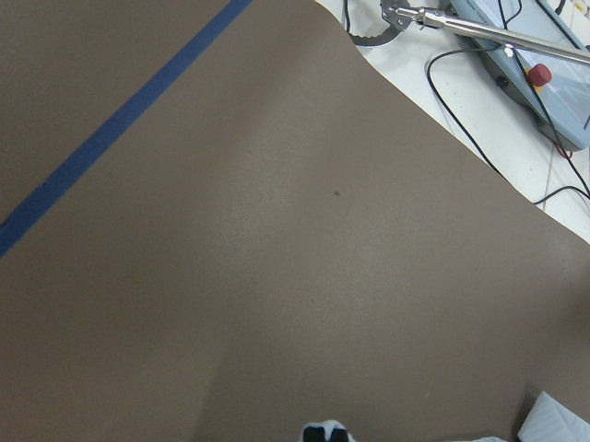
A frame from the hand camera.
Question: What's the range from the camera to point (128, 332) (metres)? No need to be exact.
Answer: approximately 0.19 m

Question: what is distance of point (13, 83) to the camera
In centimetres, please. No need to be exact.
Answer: approximately 20 cm

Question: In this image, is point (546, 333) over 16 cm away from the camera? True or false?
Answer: true

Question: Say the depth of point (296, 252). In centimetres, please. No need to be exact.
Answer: approximately 24 cm

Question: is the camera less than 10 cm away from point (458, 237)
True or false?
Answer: false

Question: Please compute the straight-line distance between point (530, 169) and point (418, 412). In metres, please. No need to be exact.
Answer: approximately 0.44 m

